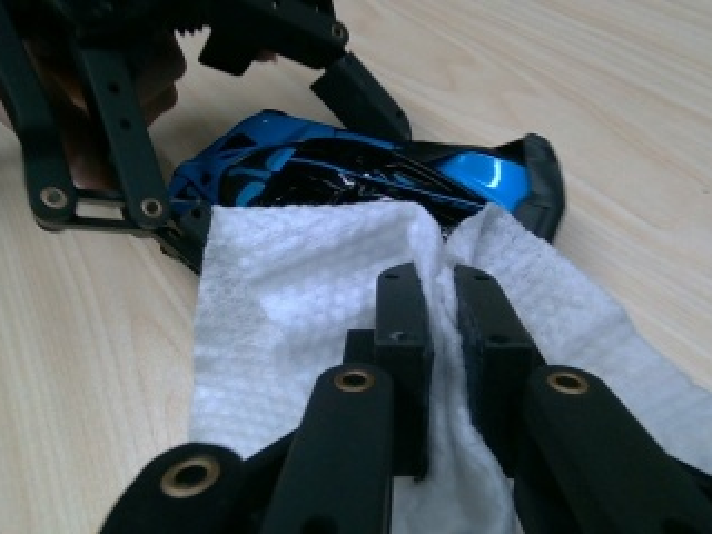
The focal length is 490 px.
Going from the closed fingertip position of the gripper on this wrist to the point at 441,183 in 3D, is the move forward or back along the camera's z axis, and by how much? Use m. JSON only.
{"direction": "forward", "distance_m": 0.041}

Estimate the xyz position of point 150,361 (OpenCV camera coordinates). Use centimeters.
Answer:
(-7.0, 3.2, 16.9)

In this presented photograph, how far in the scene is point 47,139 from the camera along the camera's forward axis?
5.05 inches

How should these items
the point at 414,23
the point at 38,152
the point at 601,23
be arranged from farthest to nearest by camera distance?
the point at 414,23
the point at 601,23
the point at 38,152

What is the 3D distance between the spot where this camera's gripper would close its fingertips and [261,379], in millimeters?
44

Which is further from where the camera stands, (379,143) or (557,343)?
(379,143)

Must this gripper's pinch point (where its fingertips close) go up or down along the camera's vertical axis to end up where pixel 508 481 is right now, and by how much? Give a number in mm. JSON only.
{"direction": "down", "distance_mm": 28}

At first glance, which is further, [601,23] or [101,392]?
[601,23]

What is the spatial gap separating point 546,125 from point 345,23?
0.474ft

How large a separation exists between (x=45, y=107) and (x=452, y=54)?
18.3 cm

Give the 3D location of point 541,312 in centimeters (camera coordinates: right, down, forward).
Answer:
(4.5, 1.1, 11.4)

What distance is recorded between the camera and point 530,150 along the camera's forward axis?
0.145 m

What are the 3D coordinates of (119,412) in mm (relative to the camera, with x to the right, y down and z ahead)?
(-76, 47, 160)

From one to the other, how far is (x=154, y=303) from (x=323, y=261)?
8.9 centimetres

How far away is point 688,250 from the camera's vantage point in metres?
0.150

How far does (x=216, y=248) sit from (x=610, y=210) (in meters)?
0.132

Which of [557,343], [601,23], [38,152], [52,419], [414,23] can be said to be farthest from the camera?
[414,23]

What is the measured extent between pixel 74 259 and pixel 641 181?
8.88 inches

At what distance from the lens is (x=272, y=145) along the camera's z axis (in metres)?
0.181

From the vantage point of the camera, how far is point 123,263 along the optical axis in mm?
199

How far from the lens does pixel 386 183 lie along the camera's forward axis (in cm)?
16.2

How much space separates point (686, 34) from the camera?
8.39 inches

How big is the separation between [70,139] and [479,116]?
154 mm

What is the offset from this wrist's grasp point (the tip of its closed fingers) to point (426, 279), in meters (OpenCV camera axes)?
(0.000, -0.004, -0.005)

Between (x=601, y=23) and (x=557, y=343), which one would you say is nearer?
(x=557, y=343)

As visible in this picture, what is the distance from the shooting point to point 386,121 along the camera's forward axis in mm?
183

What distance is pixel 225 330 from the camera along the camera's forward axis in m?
0.128
